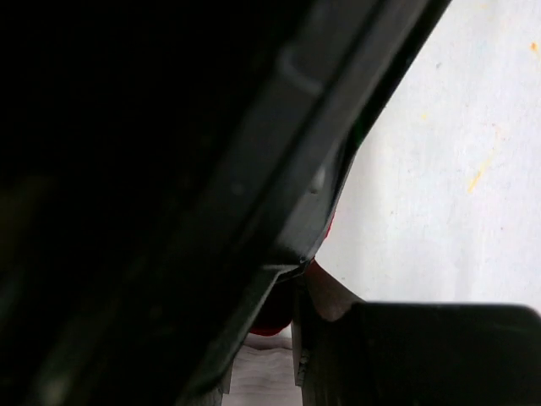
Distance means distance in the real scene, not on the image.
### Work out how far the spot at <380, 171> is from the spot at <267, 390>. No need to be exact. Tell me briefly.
Roughly 139 millimeters.

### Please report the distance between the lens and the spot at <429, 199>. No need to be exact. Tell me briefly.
Roughly 182 millimeters from the viewpoint.

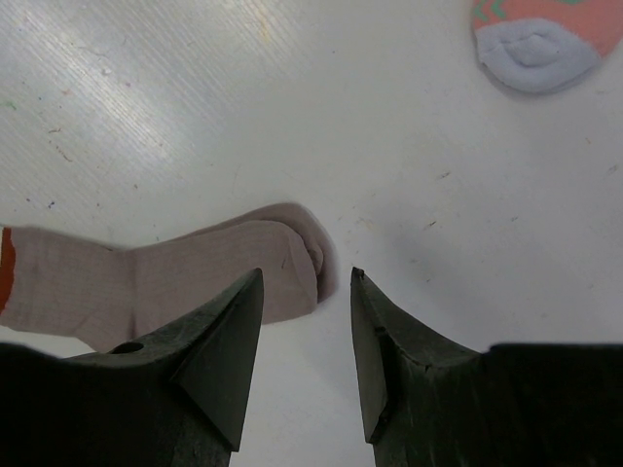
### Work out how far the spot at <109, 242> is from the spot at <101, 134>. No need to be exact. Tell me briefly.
Roughly 77 millimeters.

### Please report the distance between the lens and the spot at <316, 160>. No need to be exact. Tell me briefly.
Roughly 263 millimeters from the viewpoint.

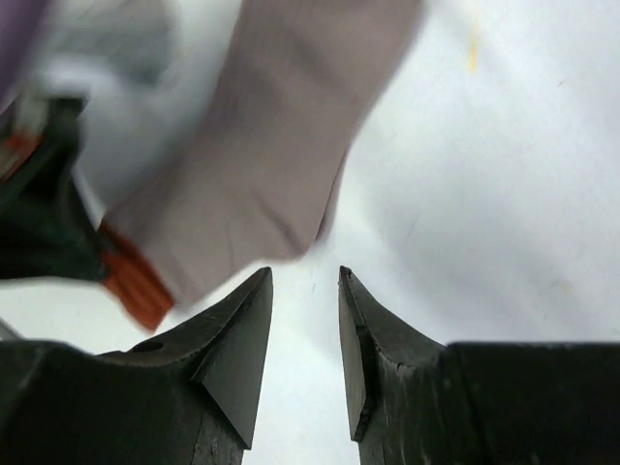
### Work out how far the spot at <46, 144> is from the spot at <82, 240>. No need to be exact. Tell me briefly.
Roughly 77 millimeters.

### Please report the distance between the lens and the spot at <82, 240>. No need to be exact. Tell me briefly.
Roughly 194 millimeters from the viewpoint.

